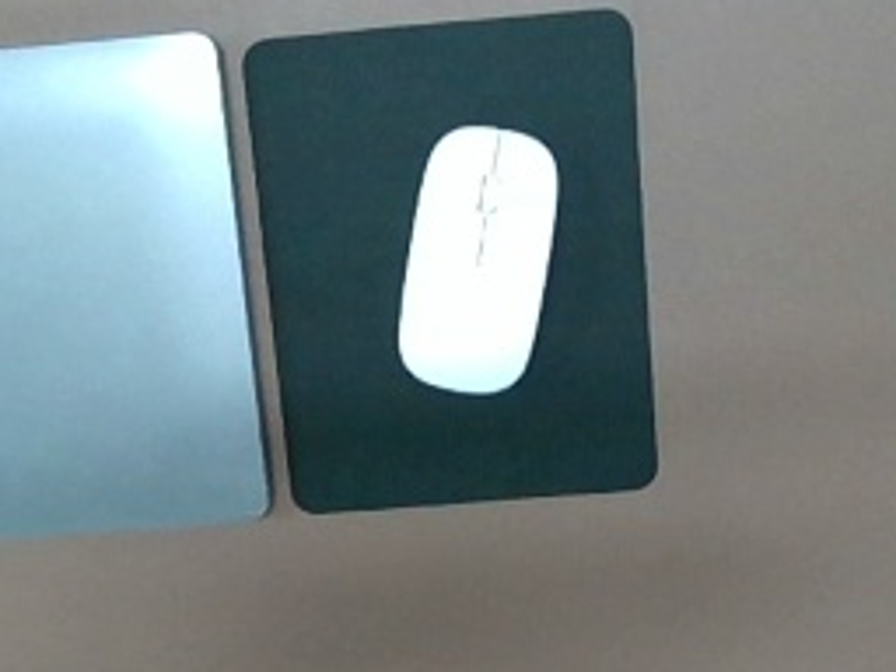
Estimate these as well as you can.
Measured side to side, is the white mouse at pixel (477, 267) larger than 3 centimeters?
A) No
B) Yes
B
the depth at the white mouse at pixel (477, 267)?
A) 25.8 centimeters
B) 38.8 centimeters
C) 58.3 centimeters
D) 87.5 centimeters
C
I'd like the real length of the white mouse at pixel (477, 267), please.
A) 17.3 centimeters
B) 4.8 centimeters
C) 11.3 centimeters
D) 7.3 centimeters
C
